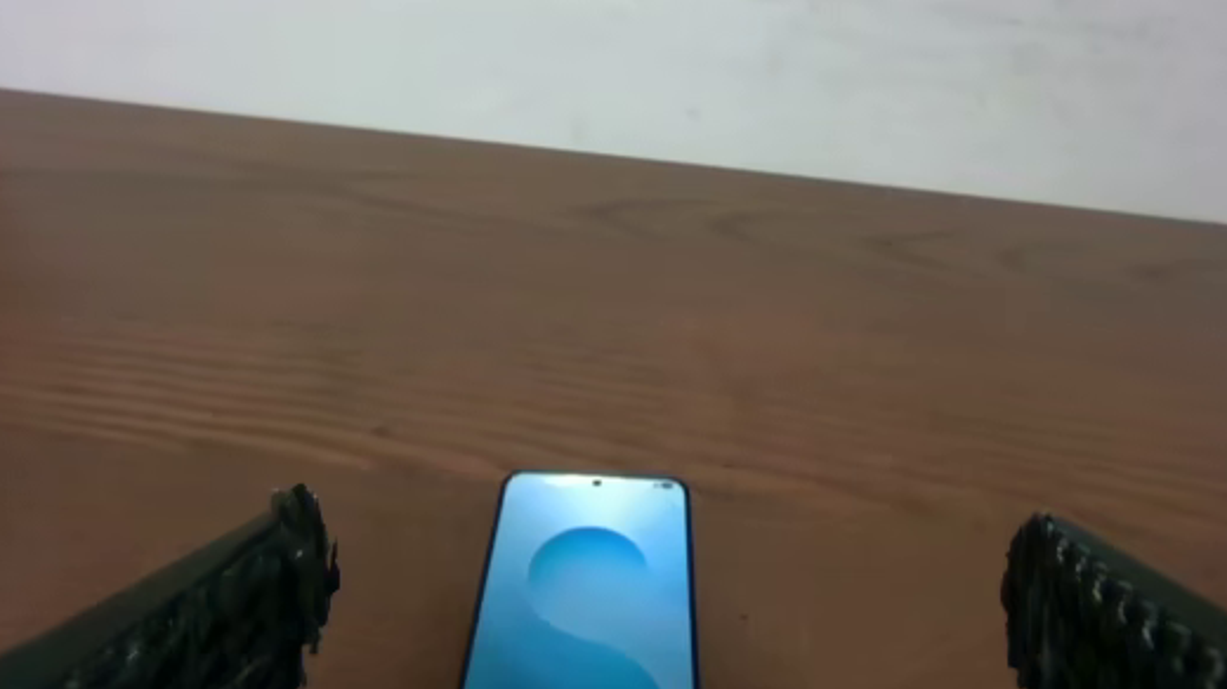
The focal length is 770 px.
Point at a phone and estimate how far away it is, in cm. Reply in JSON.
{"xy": [581, 638], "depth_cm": 25.2}
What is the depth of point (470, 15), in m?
0.560
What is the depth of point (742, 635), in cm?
26.8
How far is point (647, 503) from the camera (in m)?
0.302
